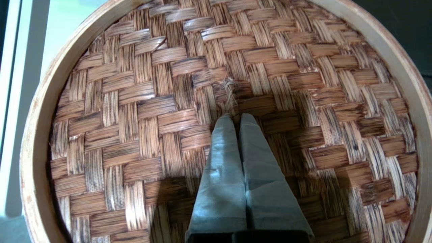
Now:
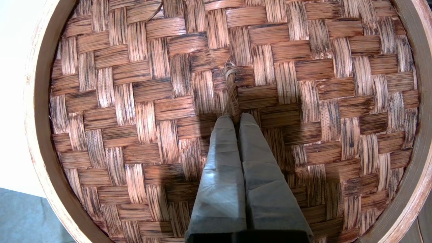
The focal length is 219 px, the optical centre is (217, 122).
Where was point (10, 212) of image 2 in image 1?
out of view
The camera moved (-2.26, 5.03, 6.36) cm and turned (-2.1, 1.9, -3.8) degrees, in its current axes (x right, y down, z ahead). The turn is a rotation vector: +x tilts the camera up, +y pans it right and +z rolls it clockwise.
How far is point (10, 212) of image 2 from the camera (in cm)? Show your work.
In image 1: out of view, so can't triangulate
Depth by eye ≈ 23.0 cm
